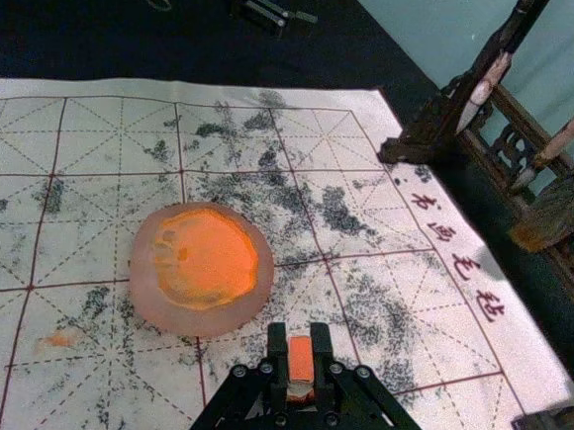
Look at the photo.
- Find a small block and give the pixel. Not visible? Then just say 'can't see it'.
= (301, 359)
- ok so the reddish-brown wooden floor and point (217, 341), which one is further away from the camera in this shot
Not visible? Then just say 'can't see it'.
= can't see it
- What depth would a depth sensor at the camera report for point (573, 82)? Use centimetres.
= 37.4
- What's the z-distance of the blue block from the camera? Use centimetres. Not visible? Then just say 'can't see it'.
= can't see it
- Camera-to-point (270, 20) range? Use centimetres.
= 30.9
